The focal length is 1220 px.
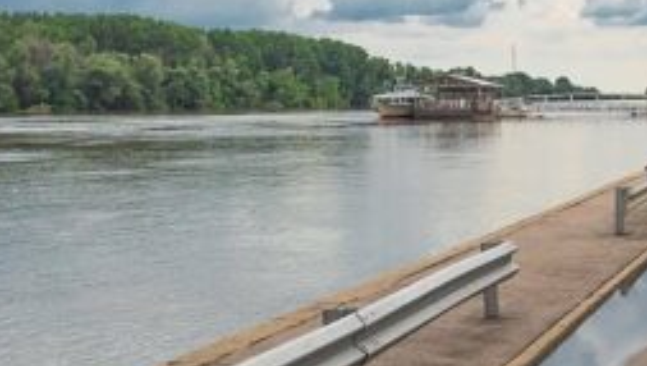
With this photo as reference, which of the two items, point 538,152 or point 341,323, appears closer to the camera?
point 341,323

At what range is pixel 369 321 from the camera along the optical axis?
7.26 meters

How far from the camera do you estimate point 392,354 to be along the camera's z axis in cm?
913

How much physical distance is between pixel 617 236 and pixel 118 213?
1358cm

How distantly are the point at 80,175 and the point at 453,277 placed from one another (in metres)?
33.4

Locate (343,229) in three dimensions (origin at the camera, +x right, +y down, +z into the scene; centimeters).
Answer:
(40, 88, 2349)

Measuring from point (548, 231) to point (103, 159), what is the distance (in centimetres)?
3544

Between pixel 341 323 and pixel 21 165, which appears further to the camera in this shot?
pixel 21 165

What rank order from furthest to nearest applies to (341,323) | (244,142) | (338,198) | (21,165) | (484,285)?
(244,142) → (21,165) → (338,198) → (484,285) → (341,323)

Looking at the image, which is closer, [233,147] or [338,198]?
[338,198]

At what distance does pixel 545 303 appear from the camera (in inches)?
442

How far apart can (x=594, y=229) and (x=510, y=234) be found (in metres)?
1.23

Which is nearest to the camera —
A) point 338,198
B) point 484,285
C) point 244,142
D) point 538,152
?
point 484,285

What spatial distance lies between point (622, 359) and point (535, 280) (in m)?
3.68

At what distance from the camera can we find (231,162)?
48.6 meters

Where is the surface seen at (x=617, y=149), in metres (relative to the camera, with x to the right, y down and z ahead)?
(15.20, -1.75, 62.25)

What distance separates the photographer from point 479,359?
8871 mm

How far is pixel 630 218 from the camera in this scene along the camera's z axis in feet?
60.6

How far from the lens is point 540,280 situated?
12.7 meters

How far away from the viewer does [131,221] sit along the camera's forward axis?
25202mm

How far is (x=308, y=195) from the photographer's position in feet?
105

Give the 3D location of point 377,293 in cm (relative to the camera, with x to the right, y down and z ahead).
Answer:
(54, 111, 1241)

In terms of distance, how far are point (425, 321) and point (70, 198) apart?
24.2 metres
